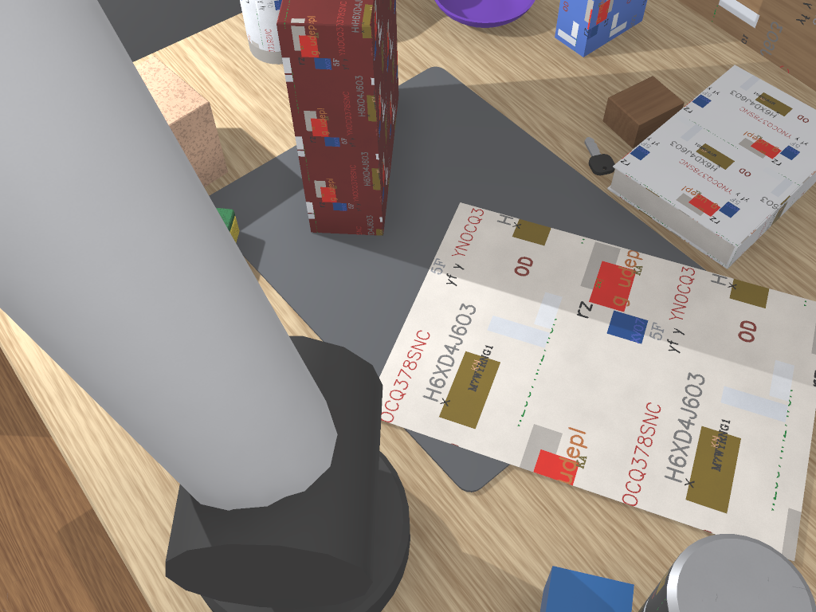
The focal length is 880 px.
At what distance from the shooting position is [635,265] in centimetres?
68.9

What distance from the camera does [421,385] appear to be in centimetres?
63.1

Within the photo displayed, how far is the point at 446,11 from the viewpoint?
2.753 ft

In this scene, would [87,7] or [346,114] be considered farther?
[346,114]

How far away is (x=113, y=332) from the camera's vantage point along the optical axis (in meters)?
0.29

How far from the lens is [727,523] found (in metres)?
0.57

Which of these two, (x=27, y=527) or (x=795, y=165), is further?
(x=27, y=527)

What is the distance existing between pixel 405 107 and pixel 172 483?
0.39 meters

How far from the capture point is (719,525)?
56.9 centimetres

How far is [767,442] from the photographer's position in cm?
60.2

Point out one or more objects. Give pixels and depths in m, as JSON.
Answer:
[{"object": "book", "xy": [723, 165], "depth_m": 0.715}]

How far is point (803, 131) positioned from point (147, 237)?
24.77 inches

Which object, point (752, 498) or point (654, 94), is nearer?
point (752, 498)

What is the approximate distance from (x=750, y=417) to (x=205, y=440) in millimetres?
410

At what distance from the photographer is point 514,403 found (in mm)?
622

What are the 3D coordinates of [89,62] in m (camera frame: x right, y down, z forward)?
(-0.087, -0.067, 0.240)

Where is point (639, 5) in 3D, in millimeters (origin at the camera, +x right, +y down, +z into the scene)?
(222, -287, 838)

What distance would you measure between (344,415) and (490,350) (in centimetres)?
20.9
